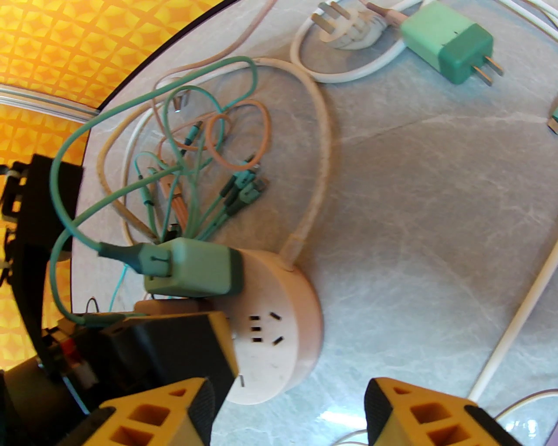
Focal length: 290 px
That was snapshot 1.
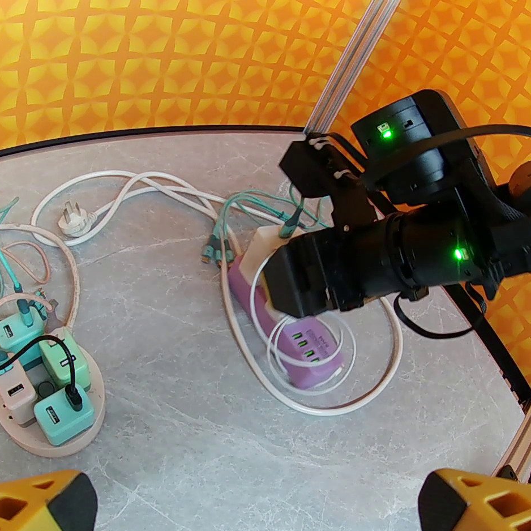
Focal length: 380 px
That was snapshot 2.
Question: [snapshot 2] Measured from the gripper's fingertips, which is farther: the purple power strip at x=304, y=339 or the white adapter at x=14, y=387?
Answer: purple power strip

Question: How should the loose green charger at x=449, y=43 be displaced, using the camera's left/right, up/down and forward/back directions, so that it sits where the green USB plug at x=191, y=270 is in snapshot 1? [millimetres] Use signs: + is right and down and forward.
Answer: [-135, 120, 35]

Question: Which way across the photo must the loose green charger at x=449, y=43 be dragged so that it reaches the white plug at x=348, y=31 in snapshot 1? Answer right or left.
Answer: left

